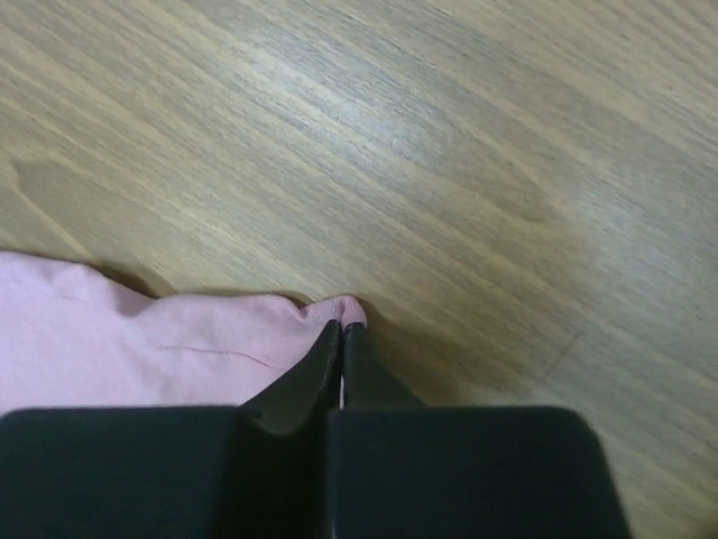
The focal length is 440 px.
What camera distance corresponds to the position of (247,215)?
0.158 m

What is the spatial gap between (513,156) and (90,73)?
159 mm

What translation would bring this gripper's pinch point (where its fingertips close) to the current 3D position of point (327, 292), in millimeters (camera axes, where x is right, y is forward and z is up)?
(-6, 5, 12)

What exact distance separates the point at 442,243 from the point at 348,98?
0.055 m

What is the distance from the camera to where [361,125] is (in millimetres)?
140

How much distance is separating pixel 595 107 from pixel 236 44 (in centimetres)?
11.4

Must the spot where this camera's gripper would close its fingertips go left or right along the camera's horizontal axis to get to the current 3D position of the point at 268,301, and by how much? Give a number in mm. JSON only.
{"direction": "left", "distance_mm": 28}

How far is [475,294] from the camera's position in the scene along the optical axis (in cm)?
14.0

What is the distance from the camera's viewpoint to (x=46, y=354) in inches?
7.92

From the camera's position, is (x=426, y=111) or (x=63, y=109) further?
(x=63, y=109)

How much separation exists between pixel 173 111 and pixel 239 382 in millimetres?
104

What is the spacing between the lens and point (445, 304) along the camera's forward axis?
0.143m

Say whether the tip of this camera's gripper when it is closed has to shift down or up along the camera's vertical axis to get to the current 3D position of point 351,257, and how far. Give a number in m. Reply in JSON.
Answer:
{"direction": "up", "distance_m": 0.024}

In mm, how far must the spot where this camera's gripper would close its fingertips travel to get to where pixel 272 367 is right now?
37

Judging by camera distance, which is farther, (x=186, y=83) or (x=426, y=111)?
(x=186, y=83)

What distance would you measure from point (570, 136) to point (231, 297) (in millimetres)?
125

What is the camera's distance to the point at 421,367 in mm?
150

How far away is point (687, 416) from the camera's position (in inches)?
5.03

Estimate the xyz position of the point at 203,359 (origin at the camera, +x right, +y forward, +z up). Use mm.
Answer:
(-63, 175, -35)

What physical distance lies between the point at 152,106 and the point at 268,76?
49mm

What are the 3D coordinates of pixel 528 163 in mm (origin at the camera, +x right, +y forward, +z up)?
(49, 128, 32)

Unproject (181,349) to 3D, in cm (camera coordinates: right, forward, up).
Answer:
(-7.3, 17.6, -3.1)

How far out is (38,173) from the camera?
184 mm

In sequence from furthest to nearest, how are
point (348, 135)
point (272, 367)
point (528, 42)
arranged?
point (272, 367), point (348, 135), point (528, 42)

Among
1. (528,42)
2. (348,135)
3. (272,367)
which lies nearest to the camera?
(528,42)

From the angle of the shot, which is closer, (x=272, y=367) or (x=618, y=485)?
(x=618, y=485)

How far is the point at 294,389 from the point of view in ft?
0.292
